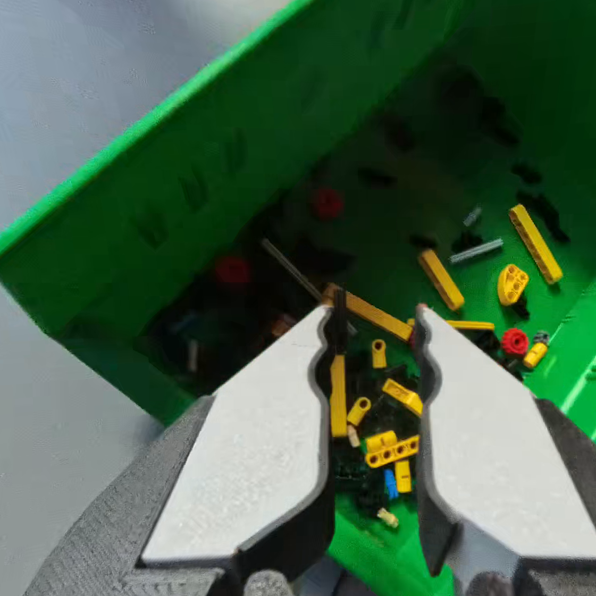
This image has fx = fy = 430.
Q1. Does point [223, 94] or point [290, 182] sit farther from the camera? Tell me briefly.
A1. Point [290, 182], it's more distant.

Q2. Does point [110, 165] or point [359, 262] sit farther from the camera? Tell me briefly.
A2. Point [359, 262], it's more distant.

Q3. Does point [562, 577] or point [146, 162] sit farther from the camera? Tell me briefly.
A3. Point [146, 162], it's more distant.

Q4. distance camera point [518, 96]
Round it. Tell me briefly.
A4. Roughly 28cm.

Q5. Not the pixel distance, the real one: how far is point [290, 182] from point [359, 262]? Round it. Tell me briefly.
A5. Estimated: 6cm.

